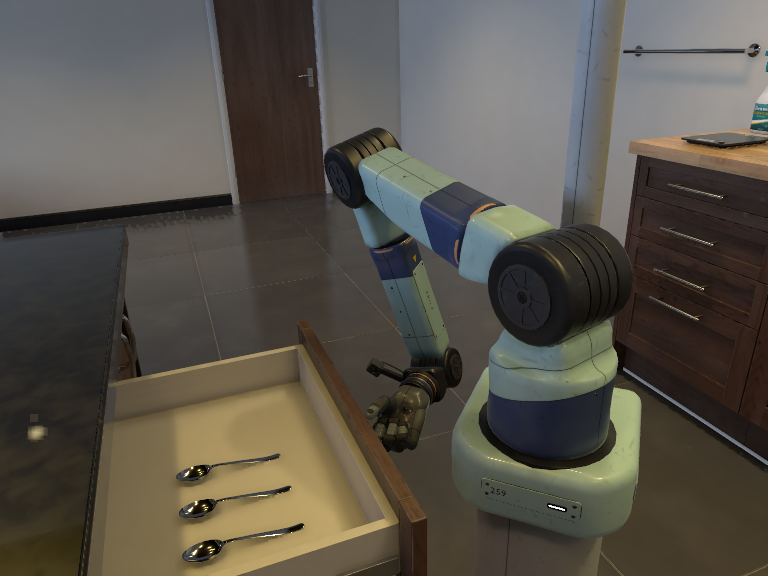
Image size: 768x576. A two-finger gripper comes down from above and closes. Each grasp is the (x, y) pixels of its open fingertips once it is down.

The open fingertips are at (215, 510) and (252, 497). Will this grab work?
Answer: No

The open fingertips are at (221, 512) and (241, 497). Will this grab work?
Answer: No

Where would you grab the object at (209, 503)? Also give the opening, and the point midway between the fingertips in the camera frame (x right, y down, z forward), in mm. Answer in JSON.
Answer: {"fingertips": [[221, 496], [238, 514]], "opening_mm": 43, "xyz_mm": [-194, 274, 723]}

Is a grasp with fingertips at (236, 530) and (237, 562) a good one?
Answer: Yes

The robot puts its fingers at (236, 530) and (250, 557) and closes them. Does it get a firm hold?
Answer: Yes

